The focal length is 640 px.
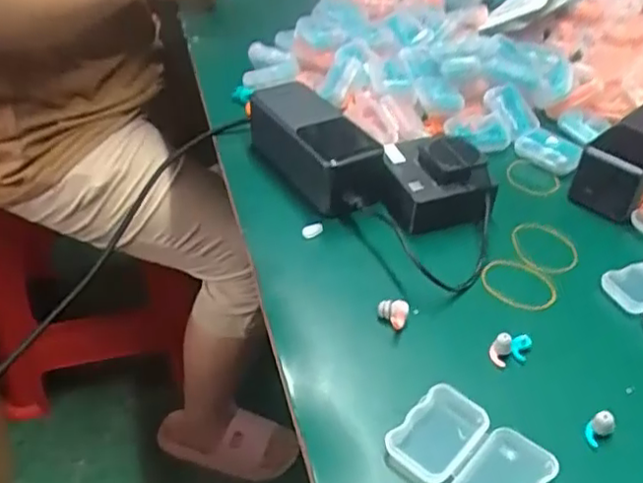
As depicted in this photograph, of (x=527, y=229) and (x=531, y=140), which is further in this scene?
(x=531, y=140)

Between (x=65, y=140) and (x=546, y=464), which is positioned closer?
(x=546, y=464)

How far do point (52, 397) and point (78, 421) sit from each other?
2.59 inches

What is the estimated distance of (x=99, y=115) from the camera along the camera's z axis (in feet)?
2.761

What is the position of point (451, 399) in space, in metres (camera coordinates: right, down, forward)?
(0.072, 0.087, 0.356)

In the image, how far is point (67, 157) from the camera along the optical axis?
796 millimetres

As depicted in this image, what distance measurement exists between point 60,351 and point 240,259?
49.6cm

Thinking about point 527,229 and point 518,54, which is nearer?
point 527,229

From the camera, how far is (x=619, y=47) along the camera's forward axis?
0.711 metres

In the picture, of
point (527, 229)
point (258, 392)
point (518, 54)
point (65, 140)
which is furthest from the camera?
point (258, 392)

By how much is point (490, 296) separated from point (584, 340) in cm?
6.3

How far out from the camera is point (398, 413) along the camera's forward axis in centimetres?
36.3

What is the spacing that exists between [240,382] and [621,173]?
738 mm

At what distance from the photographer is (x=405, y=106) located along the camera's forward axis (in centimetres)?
55.5

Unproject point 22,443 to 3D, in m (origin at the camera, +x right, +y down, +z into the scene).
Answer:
(-0.542, 0.365, 1.168)

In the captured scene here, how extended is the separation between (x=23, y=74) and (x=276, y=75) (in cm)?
35.8

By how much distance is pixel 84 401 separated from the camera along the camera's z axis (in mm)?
1169

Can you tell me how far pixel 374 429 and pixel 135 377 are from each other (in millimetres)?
885

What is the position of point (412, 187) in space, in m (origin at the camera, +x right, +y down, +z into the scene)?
(0.065, -0.039, 0.463)

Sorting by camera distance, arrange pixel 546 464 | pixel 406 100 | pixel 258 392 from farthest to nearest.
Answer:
pixel 258 392 > pixel 406 100 > pixel 546 464

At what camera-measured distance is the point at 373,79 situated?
556mm

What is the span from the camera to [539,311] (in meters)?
0.421

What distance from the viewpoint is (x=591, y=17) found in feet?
2.443
